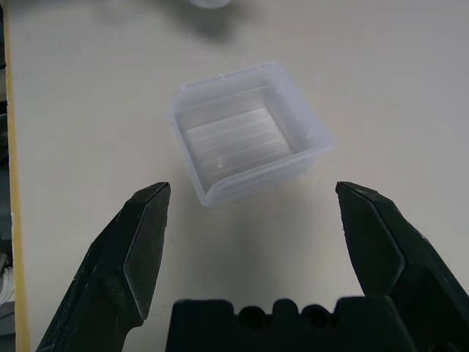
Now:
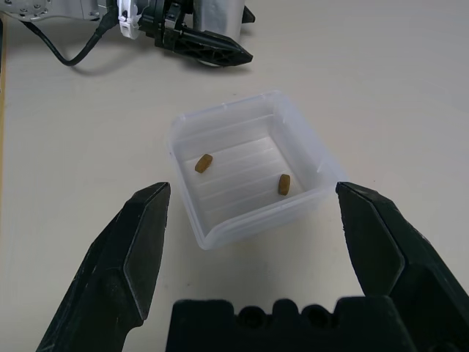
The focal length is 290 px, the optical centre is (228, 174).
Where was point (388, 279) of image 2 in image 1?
on the gripper
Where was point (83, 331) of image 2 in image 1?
on the gripper
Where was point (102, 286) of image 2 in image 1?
on the gripper
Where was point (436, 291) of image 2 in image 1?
on the gripper
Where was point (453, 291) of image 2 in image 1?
on the gripper
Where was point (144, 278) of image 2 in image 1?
on the gripper
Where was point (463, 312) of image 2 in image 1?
on the gripper
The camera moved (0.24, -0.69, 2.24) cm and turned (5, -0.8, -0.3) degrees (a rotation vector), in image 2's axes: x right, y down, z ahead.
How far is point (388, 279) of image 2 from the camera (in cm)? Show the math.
Match in image 1: it moves with the camera, so can't triangulate
Estimated depth ≈ 8.2 cm
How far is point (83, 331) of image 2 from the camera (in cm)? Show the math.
Match in image 1: it moves with the camera, so can't triangulate
Estimated depth ≈ 6.1 cm
